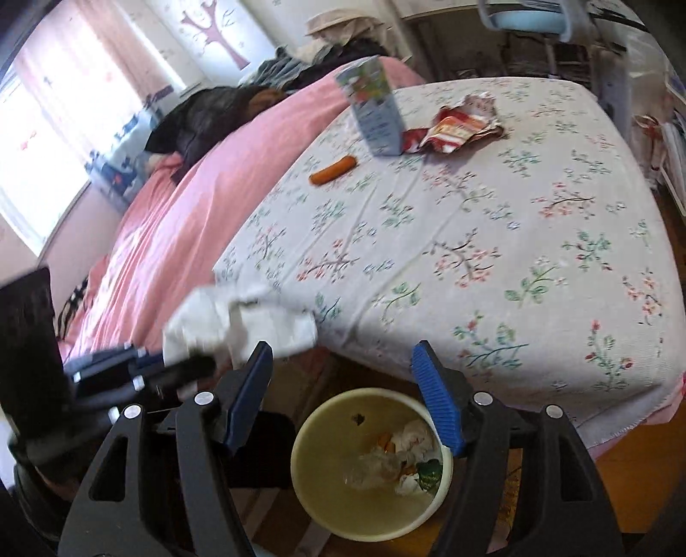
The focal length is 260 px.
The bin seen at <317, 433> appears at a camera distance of 33 centimetres.
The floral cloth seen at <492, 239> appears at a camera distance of 16 centimetres.
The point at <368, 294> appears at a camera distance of 19 centimetres.
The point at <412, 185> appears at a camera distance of 24 centimetres.
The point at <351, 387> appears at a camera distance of 56 centimetres.
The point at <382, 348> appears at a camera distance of 19 centimetres.
